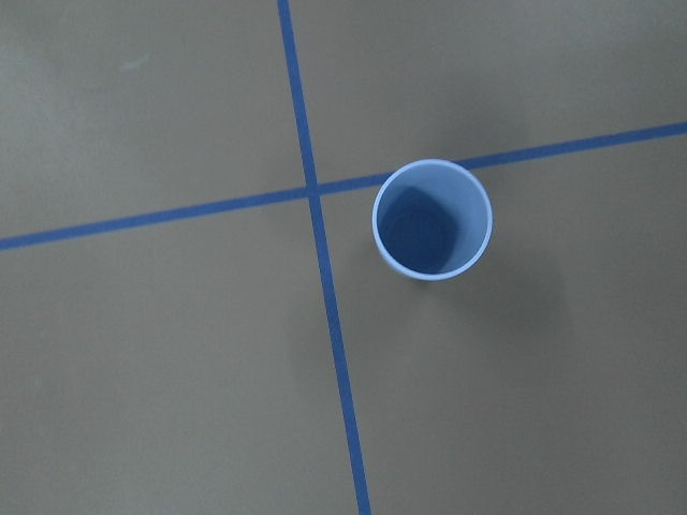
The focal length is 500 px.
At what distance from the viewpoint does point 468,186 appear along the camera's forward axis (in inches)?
13.22

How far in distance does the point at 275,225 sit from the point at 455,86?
0.666ft

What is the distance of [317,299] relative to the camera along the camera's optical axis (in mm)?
434

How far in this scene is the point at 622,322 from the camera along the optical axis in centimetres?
42.5

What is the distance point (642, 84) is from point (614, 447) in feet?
1.039

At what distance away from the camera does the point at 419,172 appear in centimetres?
34.5

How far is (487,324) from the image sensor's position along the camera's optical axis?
42.9 cm

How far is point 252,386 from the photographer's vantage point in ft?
1.410

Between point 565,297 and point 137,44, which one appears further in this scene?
point 137,44

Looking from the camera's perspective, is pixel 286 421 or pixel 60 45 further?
pixel 60 45

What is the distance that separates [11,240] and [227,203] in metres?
0.197

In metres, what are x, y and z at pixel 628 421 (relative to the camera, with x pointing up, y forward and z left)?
(-0.135, 0.419, -0.239)

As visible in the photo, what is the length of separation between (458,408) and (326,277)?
0.158 m

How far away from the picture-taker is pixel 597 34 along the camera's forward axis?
445 millimetres

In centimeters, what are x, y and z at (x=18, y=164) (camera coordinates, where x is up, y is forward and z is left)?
(8.7, 45.2, 29.5)

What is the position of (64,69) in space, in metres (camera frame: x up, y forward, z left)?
(0.176, 0.457, 0.257)

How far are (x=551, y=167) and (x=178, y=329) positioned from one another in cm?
35.5

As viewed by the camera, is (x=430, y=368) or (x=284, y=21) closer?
(x=430, y=368)

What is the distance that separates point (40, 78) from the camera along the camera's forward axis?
0.457m

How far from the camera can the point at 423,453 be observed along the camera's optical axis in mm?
422

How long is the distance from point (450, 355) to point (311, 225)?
0.164 meters
